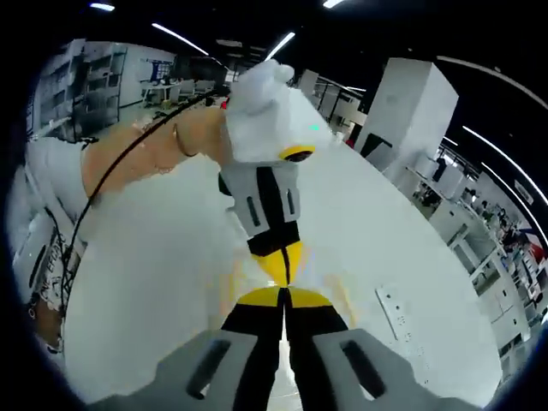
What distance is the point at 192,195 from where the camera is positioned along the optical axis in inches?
14.72

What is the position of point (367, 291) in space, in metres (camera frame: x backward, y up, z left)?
(-0.297, -0.160, -0.163)

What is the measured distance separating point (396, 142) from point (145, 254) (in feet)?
9.95

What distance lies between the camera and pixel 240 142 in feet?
0.38

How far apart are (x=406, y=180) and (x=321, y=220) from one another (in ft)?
9.76

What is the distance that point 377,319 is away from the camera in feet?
0.81

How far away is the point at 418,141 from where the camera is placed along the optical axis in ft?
7.03

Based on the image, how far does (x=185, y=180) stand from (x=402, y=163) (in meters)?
2.96

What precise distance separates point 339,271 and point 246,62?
662.0cm

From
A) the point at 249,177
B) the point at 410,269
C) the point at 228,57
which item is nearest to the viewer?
the point at 249,177

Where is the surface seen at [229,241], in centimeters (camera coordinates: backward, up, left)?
(-30.7, -5.9, 9.6)

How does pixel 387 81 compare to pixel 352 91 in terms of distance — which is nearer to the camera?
pixel 387 81

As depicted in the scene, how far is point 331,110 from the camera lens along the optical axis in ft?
18.60

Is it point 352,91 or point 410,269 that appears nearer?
point 410,269

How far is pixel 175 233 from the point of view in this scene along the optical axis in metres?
0.28

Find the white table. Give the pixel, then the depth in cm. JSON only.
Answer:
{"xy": [145, 257], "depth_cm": 22.2}

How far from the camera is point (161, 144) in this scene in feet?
0.58

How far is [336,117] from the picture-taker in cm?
566.4
